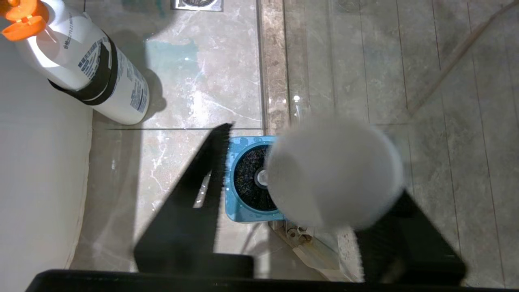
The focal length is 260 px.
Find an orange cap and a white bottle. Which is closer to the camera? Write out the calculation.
Orange cap: at (26, 12), depth ≈ 21.5 cm
White bottle: at (65, 47), depth ≈ 24.7 cm
Depths: 21.5 < 24.7
Closer: orange cap
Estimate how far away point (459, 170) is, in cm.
51.6
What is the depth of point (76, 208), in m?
0.420
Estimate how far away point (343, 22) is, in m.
0.531
